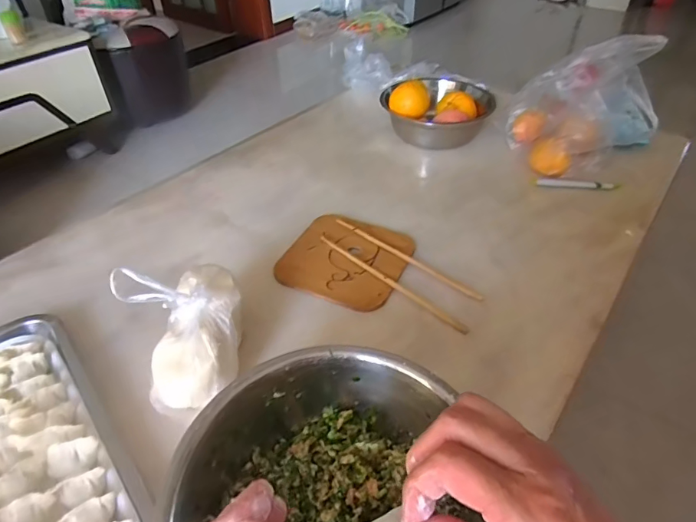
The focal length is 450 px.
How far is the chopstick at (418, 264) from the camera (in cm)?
61.9
